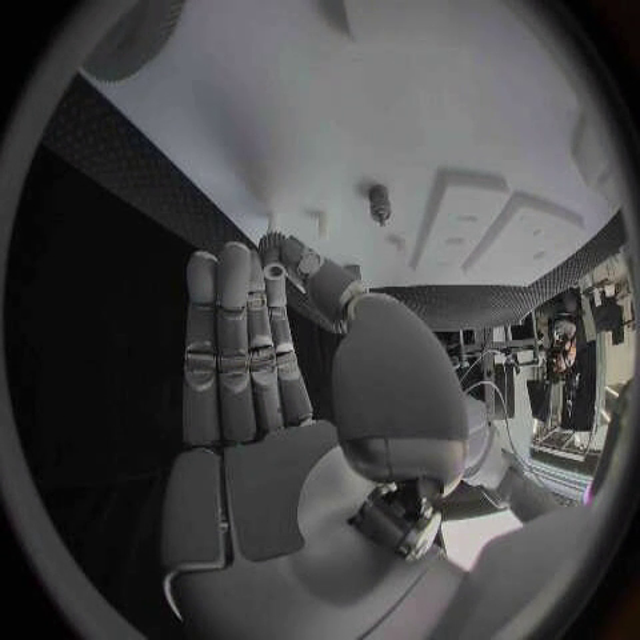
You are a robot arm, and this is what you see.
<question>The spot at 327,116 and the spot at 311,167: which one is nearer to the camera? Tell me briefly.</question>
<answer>The spot at 327,116 is in front.</answer>
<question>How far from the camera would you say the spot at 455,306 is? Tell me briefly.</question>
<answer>The depth is 29.1 cm.</answer>
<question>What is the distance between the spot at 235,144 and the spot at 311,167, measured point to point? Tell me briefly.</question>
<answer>Roughly 4.5 cm in a straight line.</answer>
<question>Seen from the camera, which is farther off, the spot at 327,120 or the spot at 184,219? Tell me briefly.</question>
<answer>That's the spot at 184,219.</answer>
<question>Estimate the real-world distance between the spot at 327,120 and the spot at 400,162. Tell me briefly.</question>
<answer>I get 4.5 cm.</answer>
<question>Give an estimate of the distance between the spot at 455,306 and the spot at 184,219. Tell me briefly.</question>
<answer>approx 42.9 cm</answer>
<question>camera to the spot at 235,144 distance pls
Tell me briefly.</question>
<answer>It's roughly 7.5 cm from the lens.</answer>
